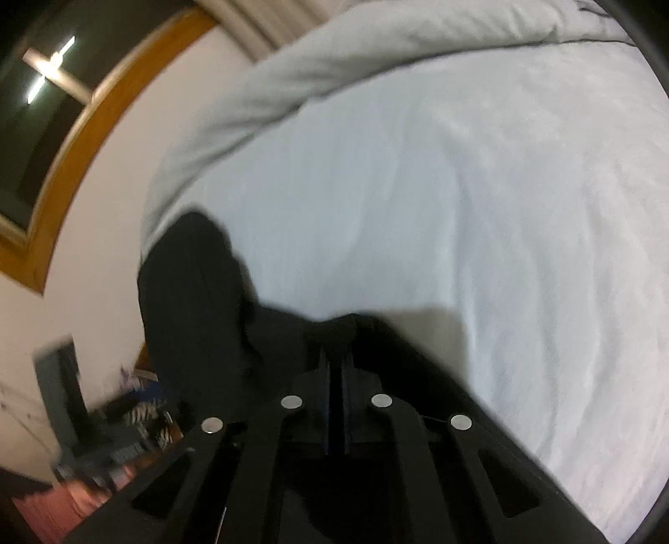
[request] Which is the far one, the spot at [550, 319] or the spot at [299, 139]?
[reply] The spot at [299, 139].
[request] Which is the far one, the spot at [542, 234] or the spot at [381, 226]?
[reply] The spot at [381, 226].
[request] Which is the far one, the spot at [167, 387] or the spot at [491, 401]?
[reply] The spot at [167, 387].
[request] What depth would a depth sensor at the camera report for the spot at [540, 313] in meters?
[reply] 0.135 metres.
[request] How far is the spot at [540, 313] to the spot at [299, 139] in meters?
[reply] 0.371 metres.
